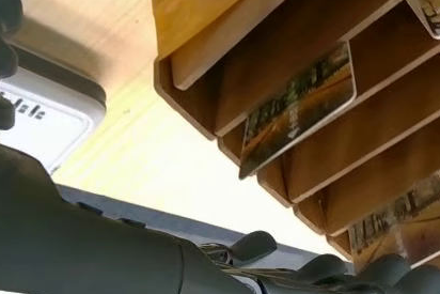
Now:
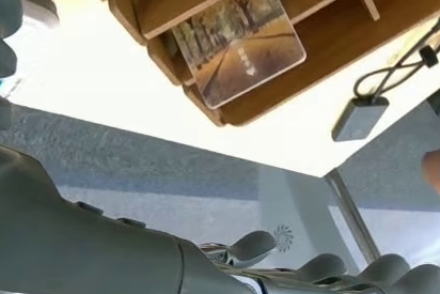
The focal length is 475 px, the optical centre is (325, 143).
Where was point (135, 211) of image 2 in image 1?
hidden
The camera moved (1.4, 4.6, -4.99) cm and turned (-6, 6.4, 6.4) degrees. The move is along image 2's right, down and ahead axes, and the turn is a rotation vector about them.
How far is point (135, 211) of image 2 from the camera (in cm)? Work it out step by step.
Match in image 1: hidden, so can't triangulate
Depth by eye ~ 216.2 cm
